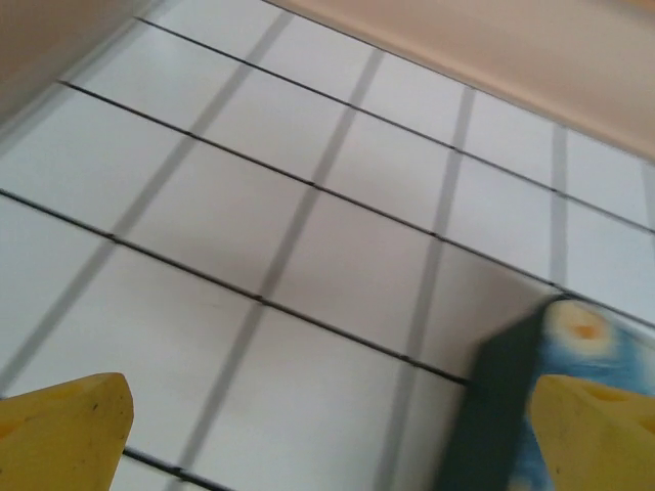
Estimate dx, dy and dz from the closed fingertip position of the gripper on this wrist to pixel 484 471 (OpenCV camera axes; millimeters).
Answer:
(70, 66, 87)

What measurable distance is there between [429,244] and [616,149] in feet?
0.878

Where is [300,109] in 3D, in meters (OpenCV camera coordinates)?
(-0.021, -0.117, 0.342)

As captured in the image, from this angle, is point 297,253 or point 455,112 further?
point 455,112

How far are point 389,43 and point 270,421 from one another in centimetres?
38.0

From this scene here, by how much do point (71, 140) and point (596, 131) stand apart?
1.585ft

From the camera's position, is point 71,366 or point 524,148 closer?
point 71,366

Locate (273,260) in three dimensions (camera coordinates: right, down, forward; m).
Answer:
(-0.034, 0.008, 0.266)

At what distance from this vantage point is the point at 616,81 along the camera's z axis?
39.8 centimetres

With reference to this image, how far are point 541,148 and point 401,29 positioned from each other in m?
0.186

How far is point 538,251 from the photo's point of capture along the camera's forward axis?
0.319 m

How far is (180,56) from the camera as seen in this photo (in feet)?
1.128

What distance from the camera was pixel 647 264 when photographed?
337 millimetres

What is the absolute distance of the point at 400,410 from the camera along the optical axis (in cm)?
23.5

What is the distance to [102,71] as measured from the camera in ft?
1.040

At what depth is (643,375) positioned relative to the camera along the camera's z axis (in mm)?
191

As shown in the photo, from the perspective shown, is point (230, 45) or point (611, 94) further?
point (611, 94)

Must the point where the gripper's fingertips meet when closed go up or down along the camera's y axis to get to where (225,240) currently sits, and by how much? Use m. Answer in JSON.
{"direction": "up", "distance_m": 0.039}

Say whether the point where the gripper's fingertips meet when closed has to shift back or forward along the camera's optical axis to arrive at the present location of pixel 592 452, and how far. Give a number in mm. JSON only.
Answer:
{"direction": "back", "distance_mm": 19}

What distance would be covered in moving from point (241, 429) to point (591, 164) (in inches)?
15.49

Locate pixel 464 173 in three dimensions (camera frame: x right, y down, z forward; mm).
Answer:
(118, -64, 345)

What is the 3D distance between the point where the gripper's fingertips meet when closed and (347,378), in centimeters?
15.0

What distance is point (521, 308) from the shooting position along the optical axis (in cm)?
28.8

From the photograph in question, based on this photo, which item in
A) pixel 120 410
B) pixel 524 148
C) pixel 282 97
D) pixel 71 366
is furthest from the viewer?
pixel 524 148

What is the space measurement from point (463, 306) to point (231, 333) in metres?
0.156

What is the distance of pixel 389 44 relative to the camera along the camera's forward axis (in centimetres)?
41.9

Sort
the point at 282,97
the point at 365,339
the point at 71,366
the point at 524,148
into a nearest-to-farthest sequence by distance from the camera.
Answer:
the point at 71,366
the point at 365,339
the point at 282,97
the point at 524,148
